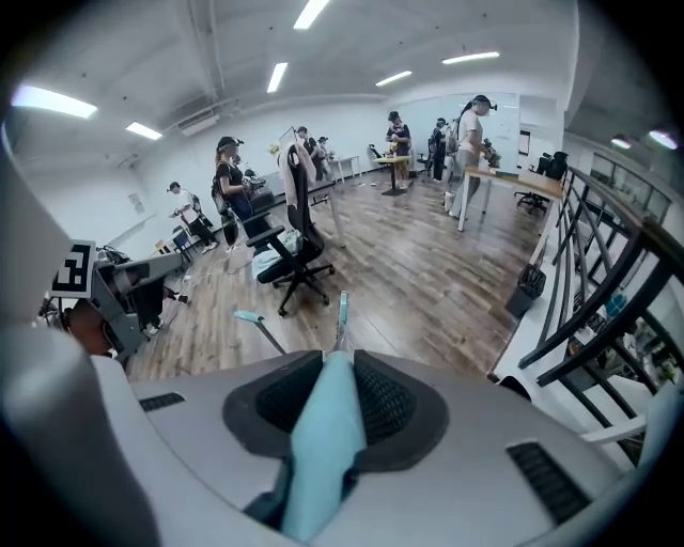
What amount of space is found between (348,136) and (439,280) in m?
5.59

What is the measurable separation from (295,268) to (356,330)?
614 millimetres

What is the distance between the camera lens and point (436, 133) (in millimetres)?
2602

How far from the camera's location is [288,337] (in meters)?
1.18

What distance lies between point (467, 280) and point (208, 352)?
2.42 meters

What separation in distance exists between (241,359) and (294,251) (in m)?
0.97

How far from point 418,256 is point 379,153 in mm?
5640

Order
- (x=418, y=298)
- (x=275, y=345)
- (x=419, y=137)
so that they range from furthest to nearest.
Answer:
1. (x=419, y=137)
2. (x=418, y=298)
3. (x=275, y=345)

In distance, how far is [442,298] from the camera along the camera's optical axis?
1.12 metres

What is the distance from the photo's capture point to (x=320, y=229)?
251.4 cm

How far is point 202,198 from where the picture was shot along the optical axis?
354.1cm

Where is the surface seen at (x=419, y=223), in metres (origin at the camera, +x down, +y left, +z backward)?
(-0.647, -1.080, -2.023)

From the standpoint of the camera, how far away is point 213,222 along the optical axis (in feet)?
13.10

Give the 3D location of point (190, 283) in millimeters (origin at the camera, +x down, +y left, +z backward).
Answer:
(220, 2667, -2286)

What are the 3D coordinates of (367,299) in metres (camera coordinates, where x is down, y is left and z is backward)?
(0.231, -0.221, -1.294)

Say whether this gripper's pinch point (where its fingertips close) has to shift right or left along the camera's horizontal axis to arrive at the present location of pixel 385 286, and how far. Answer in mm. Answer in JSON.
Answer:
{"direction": "right", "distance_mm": 393}

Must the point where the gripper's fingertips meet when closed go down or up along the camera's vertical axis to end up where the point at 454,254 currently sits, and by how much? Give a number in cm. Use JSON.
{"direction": "up", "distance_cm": 22.1}

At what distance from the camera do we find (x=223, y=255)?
107.10 inches

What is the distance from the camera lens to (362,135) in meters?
4.57

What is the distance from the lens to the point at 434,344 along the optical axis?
35.25 inches

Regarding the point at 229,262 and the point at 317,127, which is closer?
the point at 229,262

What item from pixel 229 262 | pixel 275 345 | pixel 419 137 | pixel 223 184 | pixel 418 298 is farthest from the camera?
pixel 419 137

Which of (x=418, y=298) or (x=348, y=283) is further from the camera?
(x=348, y=283)

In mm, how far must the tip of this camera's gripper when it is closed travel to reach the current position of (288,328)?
1278

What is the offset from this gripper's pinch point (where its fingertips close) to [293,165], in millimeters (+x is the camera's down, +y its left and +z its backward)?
(-712, 281, -771)

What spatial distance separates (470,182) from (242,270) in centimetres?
322.2

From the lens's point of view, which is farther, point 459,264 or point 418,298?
point 459,264
